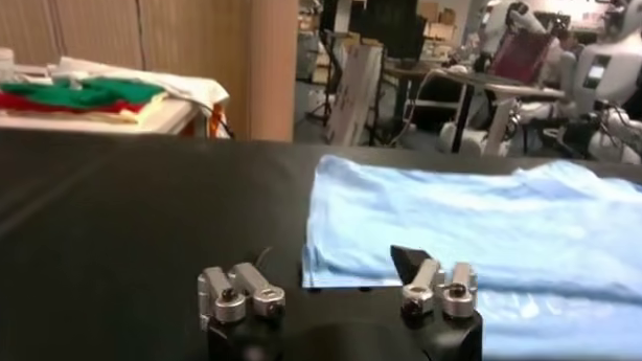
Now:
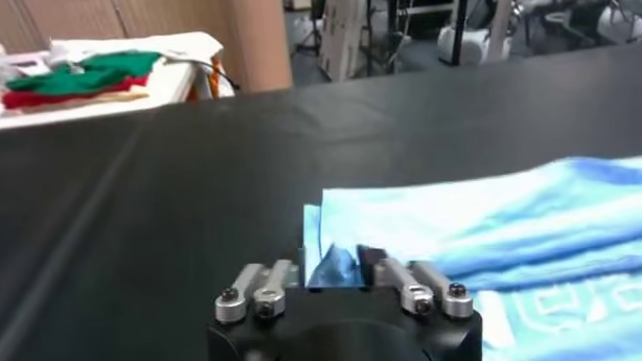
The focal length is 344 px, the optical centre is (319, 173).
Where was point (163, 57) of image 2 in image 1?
[166, 92]
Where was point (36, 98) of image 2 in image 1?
[24, 104]
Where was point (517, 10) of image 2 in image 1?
[514, 119]
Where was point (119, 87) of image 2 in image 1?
[110, 109]
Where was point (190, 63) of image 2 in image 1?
[190, 102]
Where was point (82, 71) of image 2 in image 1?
[80, 88]
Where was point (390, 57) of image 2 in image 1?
[392, 138]
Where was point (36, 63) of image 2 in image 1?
[44, 75]
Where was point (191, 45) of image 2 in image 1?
[196, 87]
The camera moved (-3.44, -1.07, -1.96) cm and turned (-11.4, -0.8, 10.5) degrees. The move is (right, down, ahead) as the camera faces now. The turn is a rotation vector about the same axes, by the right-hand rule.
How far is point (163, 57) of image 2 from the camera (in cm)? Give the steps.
In image 1: (166, 92)
Lens distortion: small
Corrected for the turn = (166, 92) rotated by (11.4, 0.8, -10.5) degrees = (143, 48)
Disparity in x = 143 - 163 = -20 px
Pixels from centre = 143 - 319 = -176 px
Depth = (focal length * move right - pixels from centre * move ahead) / disparity = (344 * (-3.44) - (-176) * (-1.96)) / (-20) = (-1183.36 - 344.96) / (-20) = -1528.32 / (-20) = 76.4 cm
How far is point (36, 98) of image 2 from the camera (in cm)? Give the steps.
In image 1: (24, 104)
Lens distortion: small
Corrected for the turn = (24, 104) rotated by (11.4, 0.8, -10.5) degrees = (5, 89)
Disparity in x = 5 - 36 = -31 px
Pixels from centre = 5 - 319 = -314 px
Depth = (focal length * move right - pixels from centre * move ahead) / disparity = (344 * (-3.44) - (-314) * (-1.96)) / (-31) = (-1183.36 - 615.44) / (-31) = -1798.8 / (-31) = 58.0 cm
